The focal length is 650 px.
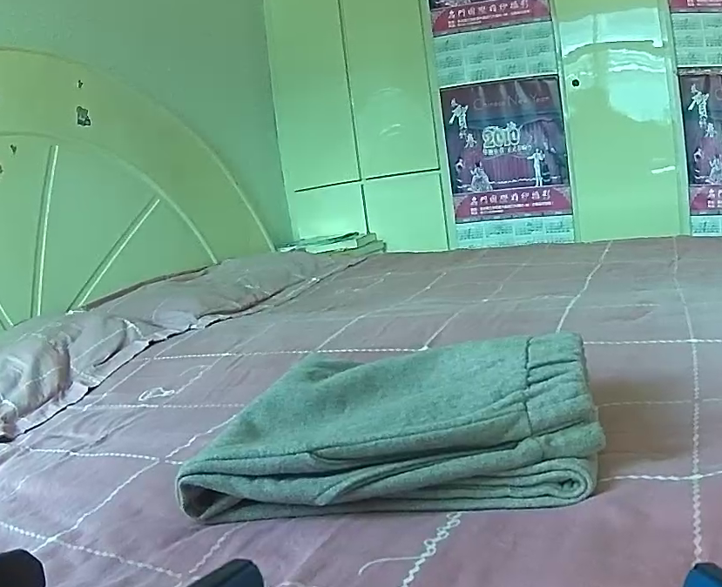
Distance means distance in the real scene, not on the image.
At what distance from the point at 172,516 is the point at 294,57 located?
203.2cm

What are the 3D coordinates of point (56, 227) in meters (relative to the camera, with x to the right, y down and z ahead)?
(-0.685, -0.171, 1.342)

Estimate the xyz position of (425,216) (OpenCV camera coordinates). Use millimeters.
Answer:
(208, -258, 2149)

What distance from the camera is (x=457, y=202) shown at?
2096mm

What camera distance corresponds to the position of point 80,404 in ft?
2.765

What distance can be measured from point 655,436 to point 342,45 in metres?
1.973

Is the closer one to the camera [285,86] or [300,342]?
[300,342]

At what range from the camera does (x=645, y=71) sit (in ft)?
5.796

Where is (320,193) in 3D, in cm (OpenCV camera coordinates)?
(-15.0, -35.4, 228.5)

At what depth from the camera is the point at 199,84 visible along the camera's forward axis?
6.141ft

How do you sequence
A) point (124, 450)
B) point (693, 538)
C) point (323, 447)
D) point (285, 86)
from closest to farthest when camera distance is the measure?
1. point (693, 538)
2. point (323, 447)
3. point (124, 450)
4. point (285, 86)

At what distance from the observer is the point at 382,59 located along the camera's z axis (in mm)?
2088

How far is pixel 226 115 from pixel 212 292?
0.933m

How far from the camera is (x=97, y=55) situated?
1474 mm

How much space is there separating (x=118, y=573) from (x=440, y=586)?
0.719ft

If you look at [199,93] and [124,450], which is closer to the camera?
[124,450]

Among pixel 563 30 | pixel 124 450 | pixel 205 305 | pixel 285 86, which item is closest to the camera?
pixel 124 450

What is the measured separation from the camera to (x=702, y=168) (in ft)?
5.755

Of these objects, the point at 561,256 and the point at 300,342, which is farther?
the point at 561,256

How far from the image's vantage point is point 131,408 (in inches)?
30.13

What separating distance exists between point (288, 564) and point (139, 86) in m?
1.562

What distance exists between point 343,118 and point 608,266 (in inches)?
52.58

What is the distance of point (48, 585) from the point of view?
1.216ft
